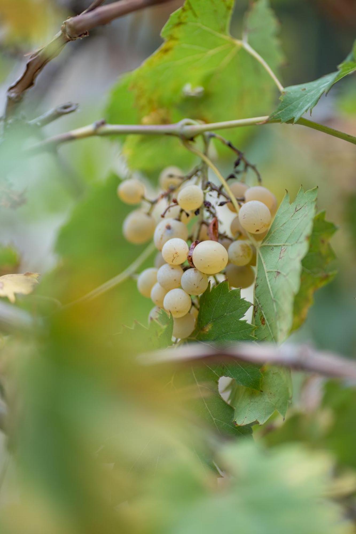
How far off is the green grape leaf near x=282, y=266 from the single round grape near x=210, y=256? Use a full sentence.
The segment joining the single round grape near x=210, y=256 and the green grape leaf near x=282, y=266 has a length of 0.031 meters.
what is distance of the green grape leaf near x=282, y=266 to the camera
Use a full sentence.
In camera coordinates, the green grape leaf near x=282, y=266 has a depth of 0.304 meters.
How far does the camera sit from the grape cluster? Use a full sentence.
The camera is separated from the grape cluster by 0.344 meters.
